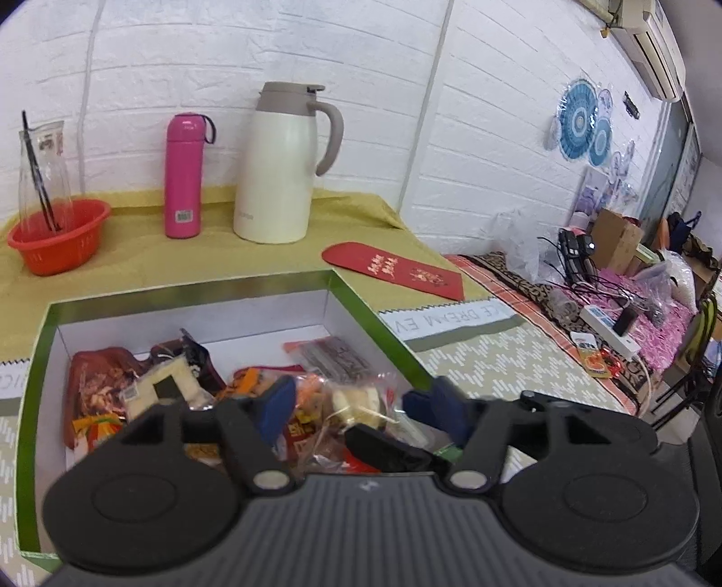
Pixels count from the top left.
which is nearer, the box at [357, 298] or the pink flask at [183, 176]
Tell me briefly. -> The box.
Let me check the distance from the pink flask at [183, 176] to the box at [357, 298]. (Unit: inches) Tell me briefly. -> Close to 13.8 inches.
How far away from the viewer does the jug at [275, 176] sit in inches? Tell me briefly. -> Approximately 18.4 inches.
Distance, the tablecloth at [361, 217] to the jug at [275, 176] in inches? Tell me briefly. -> I'd say 9.5 inches.
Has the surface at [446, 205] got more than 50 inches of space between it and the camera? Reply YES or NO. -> NO
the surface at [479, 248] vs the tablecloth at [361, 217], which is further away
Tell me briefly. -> That would be the surface at [479, 248].
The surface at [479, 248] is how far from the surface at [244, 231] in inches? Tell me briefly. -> Close to 28.1 inches.
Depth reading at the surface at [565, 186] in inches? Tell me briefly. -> I'd say 41.0 inches.
